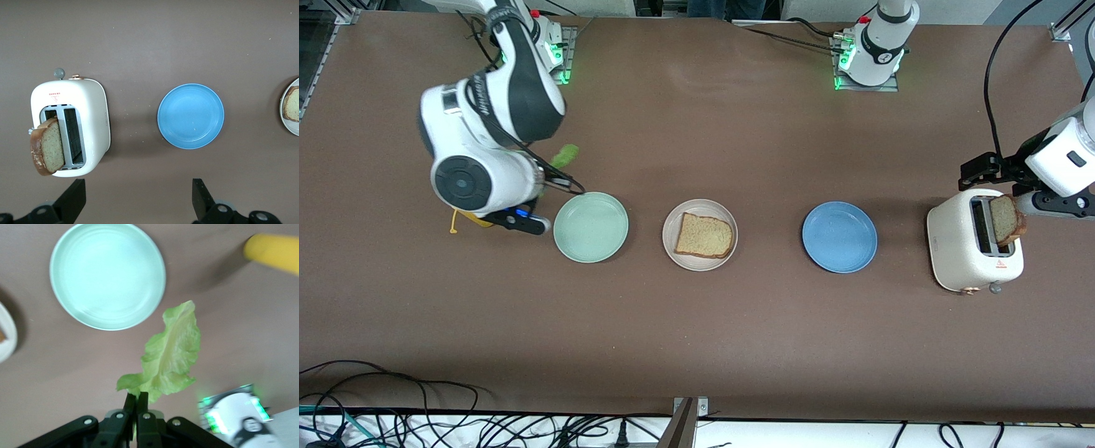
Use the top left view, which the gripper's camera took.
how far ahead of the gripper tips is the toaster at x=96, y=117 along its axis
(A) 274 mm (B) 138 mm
A
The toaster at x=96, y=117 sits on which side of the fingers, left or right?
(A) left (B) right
A
